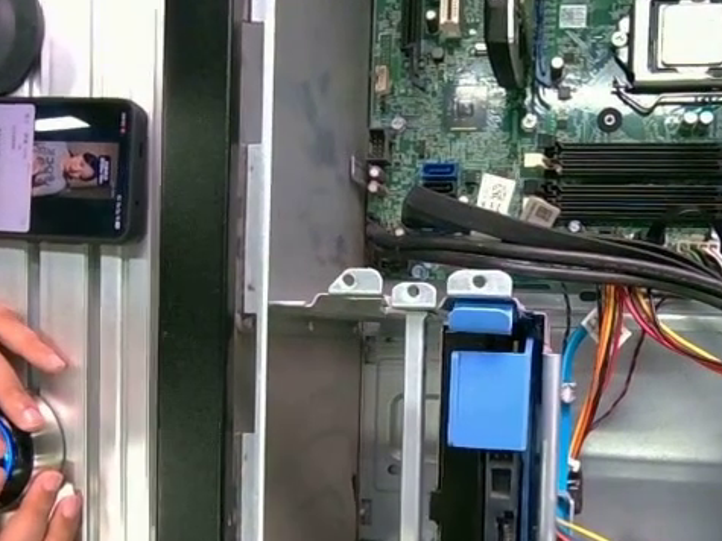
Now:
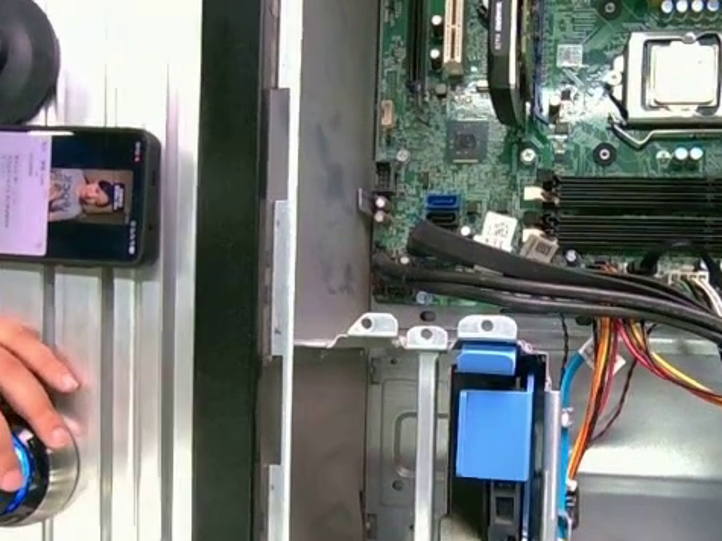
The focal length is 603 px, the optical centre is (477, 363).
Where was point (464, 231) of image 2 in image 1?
[461, 200]
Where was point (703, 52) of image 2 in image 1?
[714, 10]
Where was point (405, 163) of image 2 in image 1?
[400, 131]
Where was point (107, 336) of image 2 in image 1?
[93, 316]
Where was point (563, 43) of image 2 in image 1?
[566, 3]
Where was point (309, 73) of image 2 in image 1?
[294, 26]
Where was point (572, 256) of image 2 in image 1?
[575, 226]
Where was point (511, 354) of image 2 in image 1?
[507, 312]
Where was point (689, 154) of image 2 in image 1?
[699, 118]
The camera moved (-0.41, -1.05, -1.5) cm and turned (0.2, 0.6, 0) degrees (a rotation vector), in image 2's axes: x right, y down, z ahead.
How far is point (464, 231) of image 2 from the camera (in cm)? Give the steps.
In image 1: (461, 200)
Lens distortion: small
Without the rotation = (461, 200) rotated by (-0.2, -0.6, 0) degrees = (455, 202)
Disparity in y = 202 - 231 = -29 px
Pixels from centre = 202 - 363 = -161 px
Depth = (focal length * move down - pixels from centre * move ahead) / disparity = (603 * (-1.05) - (-161) * (-1.5)) / (-29) = (-633.15 - 241.5) / (-29) = -874.65 / (-29) = 30.2 cm
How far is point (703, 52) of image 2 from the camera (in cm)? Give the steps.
In image 1: (714, 10)
Lens distortion: small
Without the rotation = (714, 10) rotated by (-0.2, -0.6, 0) degrees = (706, 14)
Disparity in y = 14 - 52 = -38 px
Pixels from centre = 14 - 363 = -349 px
Depth = (focal length * move down - pixels from centre * move ahead) / disparity = (603 * (-1.05) - (-349) * (-1.5)) / (-38) = (-633.15 - 523.5) / (-38) = -1156.65 / (-38) = 30.4 cm
